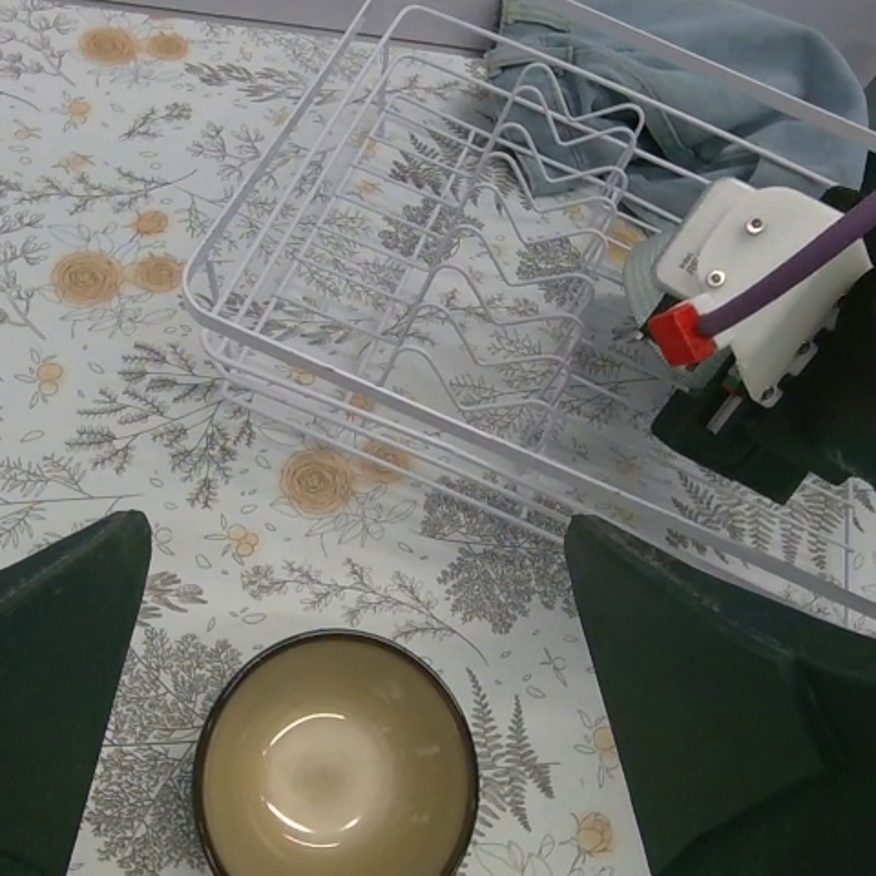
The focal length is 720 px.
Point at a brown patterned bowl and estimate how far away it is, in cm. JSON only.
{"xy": [334, 756], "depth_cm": 33.2}
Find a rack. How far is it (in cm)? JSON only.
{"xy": [424, 314], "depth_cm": 45.0}
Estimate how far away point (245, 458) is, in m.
0.39
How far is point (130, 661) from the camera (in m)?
0.33
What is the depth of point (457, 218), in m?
0.48
